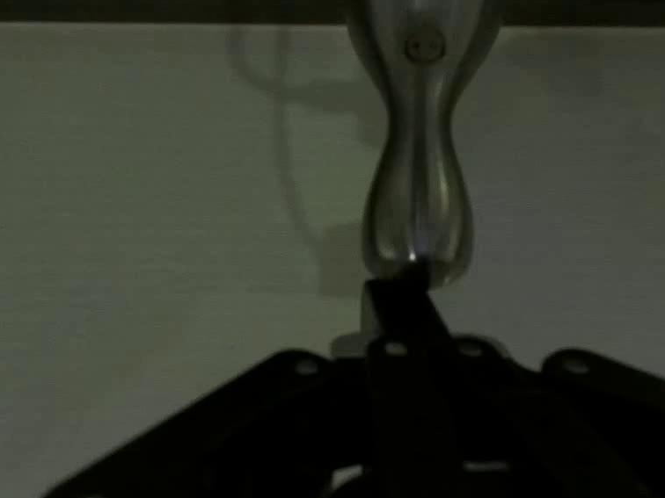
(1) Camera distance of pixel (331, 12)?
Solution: The depth of pixel (331, 12) is 12.1 inches.
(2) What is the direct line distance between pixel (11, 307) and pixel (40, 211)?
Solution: The distance separating pixel (11, 307) and pixel (40, 211) is roughly 2.0 inches.
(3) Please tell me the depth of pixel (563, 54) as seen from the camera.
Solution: The distance from the camera to pixel (563, 54) is 12.1 inches.
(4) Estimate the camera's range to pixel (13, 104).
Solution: Pixel (13, 104) sits 12.7 inches from the camera.
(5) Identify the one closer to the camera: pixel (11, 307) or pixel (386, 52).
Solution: For pixel (11, 307) versus pixel (386, 52), closer to the camera is pixel (386, 52).
